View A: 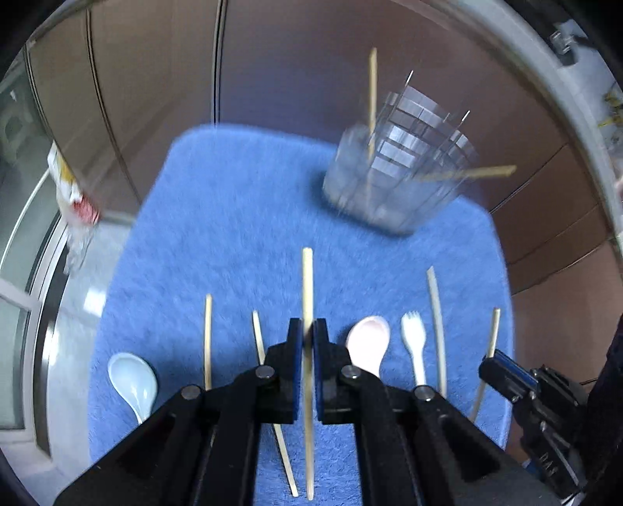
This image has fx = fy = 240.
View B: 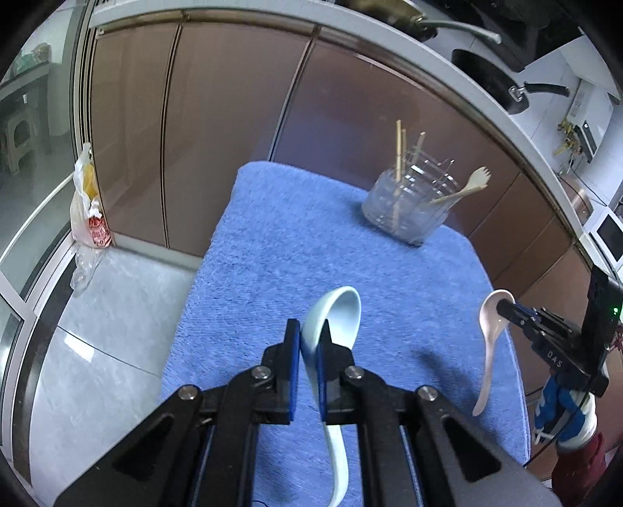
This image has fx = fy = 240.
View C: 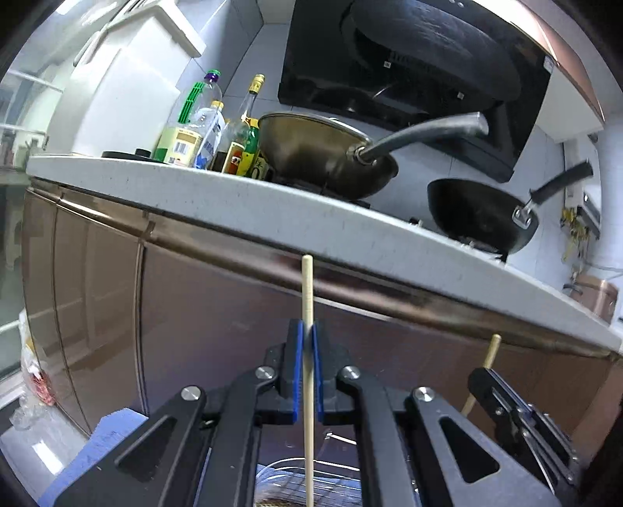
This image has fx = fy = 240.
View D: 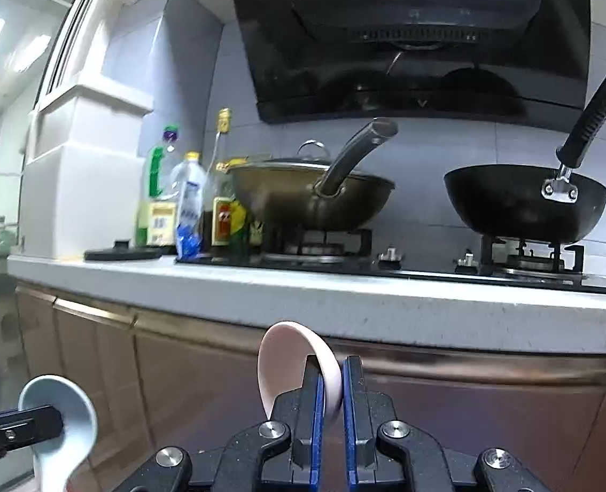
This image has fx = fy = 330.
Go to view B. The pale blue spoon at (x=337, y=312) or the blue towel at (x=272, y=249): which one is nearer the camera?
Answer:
pale blue spoon
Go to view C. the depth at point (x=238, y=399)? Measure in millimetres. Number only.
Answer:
67
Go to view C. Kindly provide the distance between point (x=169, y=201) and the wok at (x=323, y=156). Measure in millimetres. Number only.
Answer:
290
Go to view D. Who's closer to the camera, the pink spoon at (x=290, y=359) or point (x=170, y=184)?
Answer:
pink spoon at (x=290, y=359)
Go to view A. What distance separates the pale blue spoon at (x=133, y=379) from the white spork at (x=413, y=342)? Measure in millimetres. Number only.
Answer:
292
